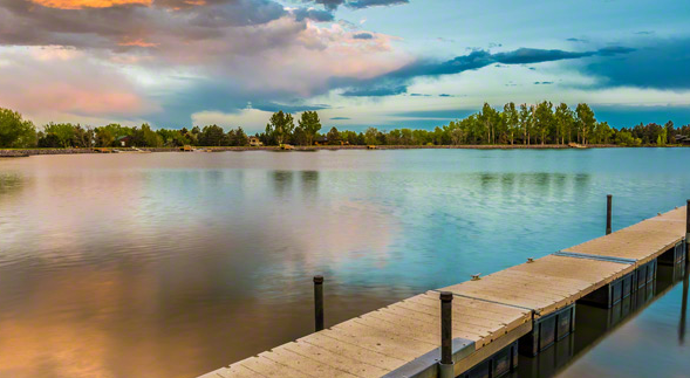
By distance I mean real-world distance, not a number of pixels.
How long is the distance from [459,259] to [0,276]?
1484 cm

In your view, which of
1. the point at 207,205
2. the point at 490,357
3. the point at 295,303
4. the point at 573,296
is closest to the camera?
the point at 490,357

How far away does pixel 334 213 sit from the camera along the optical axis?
3194cm

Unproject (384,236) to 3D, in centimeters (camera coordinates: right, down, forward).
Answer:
(154, 194, 2408)

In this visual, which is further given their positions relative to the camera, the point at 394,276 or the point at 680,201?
the point at 680,201

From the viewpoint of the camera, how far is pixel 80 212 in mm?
31535

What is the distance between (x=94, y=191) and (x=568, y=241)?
119 feet

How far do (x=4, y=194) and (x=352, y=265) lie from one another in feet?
111

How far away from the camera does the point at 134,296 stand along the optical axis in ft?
48.3

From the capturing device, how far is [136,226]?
26839 millimetres

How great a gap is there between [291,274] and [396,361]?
9.78 metres

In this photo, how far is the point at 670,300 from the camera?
1622cm

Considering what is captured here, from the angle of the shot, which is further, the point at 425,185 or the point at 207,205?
the point at 425,185

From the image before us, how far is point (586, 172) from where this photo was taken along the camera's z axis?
67.7m

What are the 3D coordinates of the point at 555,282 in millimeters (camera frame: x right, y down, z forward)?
(4421, 1939, 12682)

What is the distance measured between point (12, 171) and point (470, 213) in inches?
2494

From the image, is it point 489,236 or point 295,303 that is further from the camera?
point 489,236

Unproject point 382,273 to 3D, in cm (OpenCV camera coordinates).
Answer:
(105, 253, 1768)

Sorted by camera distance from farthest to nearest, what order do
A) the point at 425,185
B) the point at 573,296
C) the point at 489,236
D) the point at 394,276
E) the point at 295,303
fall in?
1. the point at 425,185
2. the point at 489,236
3. the point at 394,276
4. the point at 295,303
5. the point at 573,296

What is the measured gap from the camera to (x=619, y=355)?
11.9 meters

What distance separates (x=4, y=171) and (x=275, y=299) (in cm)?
6977

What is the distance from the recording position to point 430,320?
32.3 ft

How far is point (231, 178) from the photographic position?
61.6 meters
